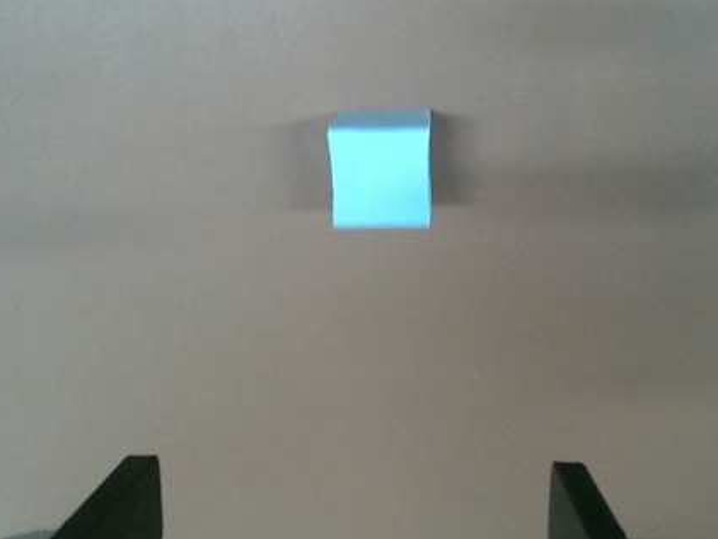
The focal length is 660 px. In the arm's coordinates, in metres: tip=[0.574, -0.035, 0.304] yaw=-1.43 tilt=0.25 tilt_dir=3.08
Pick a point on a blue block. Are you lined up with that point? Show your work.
Blue block: at (379, 149)
Where the gripper would land: (400, 215)
Gap right in the picture: about -0.011 m
Gap up in the picture: about 0.041 m
Picture right, in the arm's axes = (cos(yaw), sin(yaw)) = (cos(-1.43), sin(-1.43)) = (0.140, -0.990)
Picture up, in the arm's axes = (-sin(yaw), cos(yaw)) = (0.990, 0.140)
Move = gap right * picture right + gap up * picture up = -0.011 * (0.140, -0.990) + 0.041 * (0.990, 0.140) = (0.039, 0.017) m
Target = tip + move = (0.574, -0.035) + (0.039, 0.017) = (0.613, -0.018) m
Distance to move = sqrt(0.039^2 + 0.017^2) = 0.043 m
Lined up (within 0.02 m)? 0.043 >= 0.02, so no
